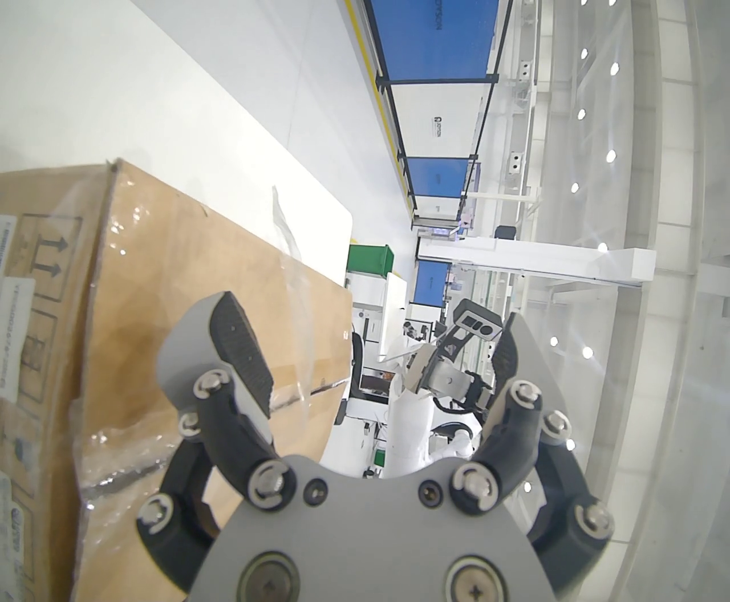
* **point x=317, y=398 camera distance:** 11.6 inches
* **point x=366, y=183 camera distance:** 113.8 inches
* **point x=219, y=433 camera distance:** 2.6 inches
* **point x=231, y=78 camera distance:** 41.6 inches
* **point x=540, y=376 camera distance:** 3.5 inches
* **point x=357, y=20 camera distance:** 76.7 inches
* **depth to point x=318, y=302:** 11.0 inches
